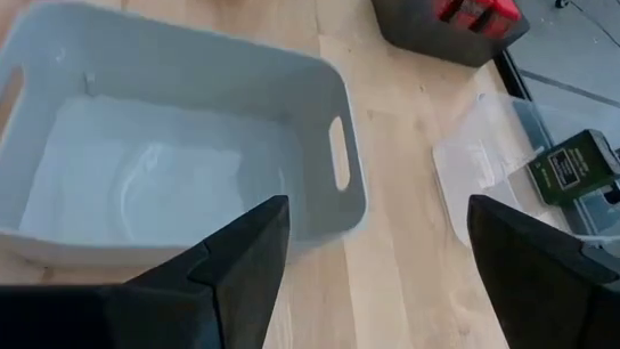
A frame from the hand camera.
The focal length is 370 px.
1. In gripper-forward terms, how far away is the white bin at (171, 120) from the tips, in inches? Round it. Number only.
7
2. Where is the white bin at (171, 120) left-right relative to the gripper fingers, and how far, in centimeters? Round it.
left: 14
